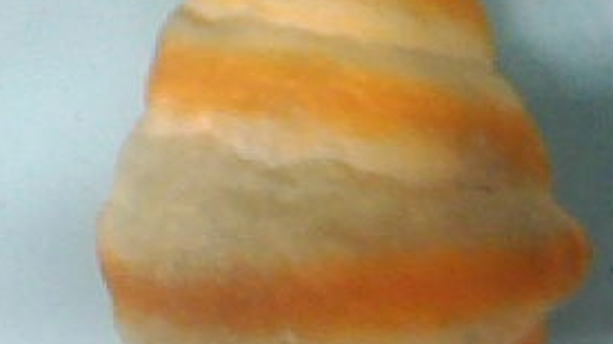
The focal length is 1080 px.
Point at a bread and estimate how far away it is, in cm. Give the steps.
Pixel: (340, 249)
Edge pixels: (107, 284), (521, 101)
Size in the image = sqrt((521 - 107)^2 + (284 - 101)^2) = 453 px
Physical size: about 7.7 cm
Distance from the camera = focal length * physical size / size in the image = 1080 * 7.7 / 453 = 18.4 cm
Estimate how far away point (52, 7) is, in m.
0.203
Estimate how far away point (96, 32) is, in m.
0.204
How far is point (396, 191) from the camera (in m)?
0.171
